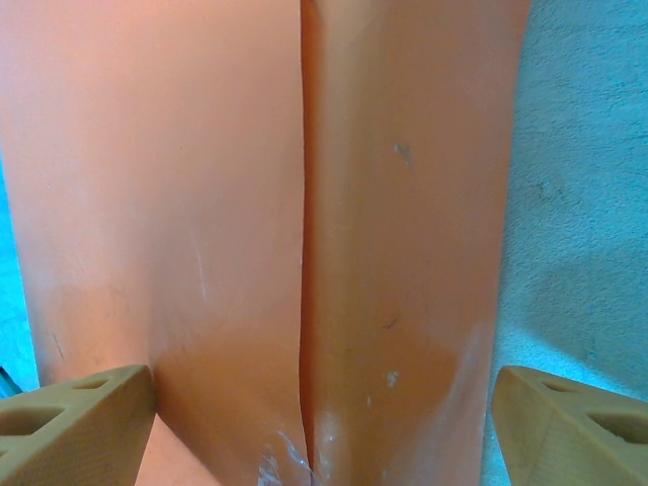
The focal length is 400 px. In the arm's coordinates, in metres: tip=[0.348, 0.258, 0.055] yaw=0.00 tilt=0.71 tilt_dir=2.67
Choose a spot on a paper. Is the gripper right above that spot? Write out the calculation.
Paper: at (305, 203)
Where the gripper would land: (324, 384)
Gap right in the picture ≈ 0.010 m (measured in the arm's xy plane; from this camera angle, the point appears left of the landing spot)
Gap up in the picture ≈ 0.044 m
Picture right, in the arm's axes = (cos(yaw), sin(yaw)) = (cos(0.00), sin(0.00)) = (1.000, 0.000)
Picture up, in the arm's axes = (-sin(yaw), cos(yaw)) = (0.000, 1.000)
Move = gap right × picture right + gap up × picture up = 0.010 × (1.000, 0.000) + 0.044 × (0.000, 1.000) = (0.010, 0.044) m
Target = tip + move = (0.348, 0.258) + (0.010, 0.044) = (0.358, 0.302) m
Length of the move = √(0.010² + 0.044²) = 0.045 m
Lined up (within 0.02 m)? 0.045 ≥ 0.02, so no
